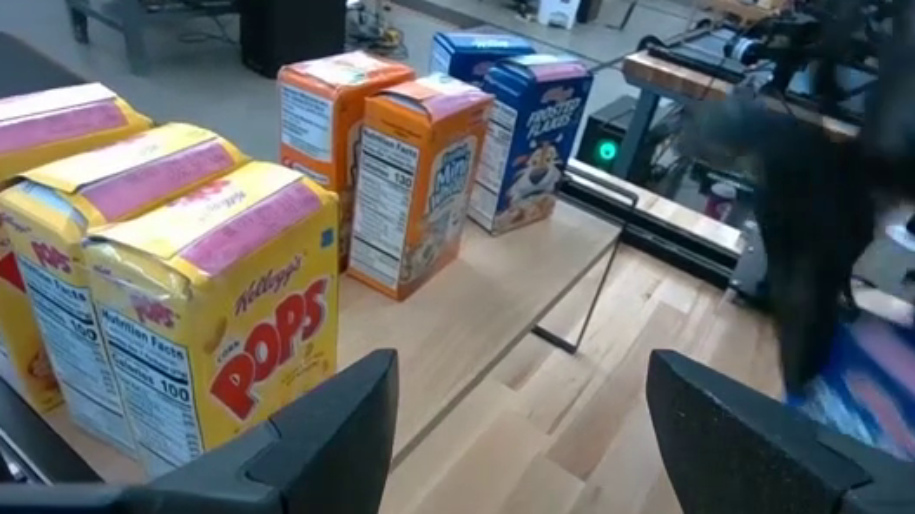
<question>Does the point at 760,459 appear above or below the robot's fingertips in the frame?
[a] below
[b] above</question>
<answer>a</answer>
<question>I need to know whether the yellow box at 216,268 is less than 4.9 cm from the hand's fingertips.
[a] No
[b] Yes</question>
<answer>a</answer>
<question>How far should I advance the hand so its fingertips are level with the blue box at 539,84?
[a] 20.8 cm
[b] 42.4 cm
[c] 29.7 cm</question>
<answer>c</answer>
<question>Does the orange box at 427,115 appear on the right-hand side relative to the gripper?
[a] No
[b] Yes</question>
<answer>a</answer>
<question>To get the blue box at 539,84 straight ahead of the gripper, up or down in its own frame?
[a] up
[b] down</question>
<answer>a</answer>
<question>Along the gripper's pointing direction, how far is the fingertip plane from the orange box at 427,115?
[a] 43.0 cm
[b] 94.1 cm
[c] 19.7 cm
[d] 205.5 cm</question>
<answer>c</answer>
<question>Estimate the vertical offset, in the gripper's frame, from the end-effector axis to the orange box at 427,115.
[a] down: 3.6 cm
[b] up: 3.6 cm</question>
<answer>b</answer>
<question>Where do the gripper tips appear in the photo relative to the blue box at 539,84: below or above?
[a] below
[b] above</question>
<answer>a</answer>
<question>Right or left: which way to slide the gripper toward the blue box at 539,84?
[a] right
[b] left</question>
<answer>a</answer>
